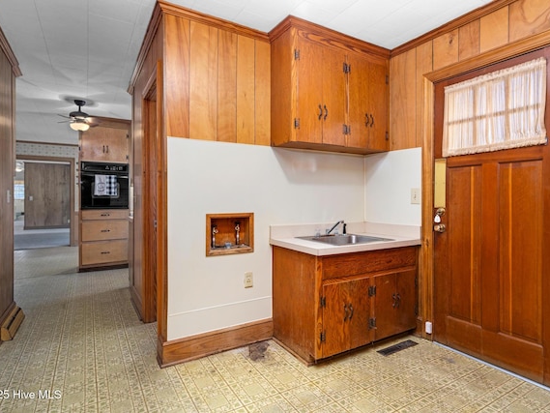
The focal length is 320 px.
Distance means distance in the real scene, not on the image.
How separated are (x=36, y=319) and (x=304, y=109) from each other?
3165 mm

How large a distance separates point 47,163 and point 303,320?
11947 millimetres

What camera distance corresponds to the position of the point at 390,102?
9.53ft

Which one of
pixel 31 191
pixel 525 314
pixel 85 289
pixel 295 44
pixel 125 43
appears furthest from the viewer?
pixel 31 191

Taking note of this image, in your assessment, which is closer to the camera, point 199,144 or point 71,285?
point 199,144

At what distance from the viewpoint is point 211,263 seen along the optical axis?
8.04 feet

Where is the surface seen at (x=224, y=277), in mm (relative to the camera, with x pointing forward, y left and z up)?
(2501, 388, -547)

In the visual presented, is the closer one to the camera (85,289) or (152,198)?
(152,198)

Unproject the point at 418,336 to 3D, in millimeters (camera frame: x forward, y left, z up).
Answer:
(2645, -1193, -1079)

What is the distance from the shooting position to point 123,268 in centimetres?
542

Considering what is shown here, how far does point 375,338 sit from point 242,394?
109cm

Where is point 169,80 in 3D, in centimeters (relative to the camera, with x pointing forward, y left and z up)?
(228, 74, 88)

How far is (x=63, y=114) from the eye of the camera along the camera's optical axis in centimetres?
552

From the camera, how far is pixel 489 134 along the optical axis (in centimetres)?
219

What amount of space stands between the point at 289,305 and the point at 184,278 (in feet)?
2.67

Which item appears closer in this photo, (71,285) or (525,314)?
(525,314)

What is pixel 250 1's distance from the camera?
2.18 meters

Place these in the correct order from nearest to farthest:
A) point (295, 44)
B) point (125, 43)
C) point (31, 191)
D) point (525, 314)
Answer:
point (525, 314), point (295, 44), point (125, 43), point (31, 191)

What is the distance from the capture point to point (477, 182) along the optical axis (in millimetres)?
2265

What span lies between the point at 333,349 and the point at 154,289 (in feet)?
5.66

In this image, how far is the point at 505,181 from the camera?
2.11m

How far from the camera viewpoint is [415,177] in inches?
106

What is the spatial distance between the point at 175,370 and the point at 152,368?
17cm
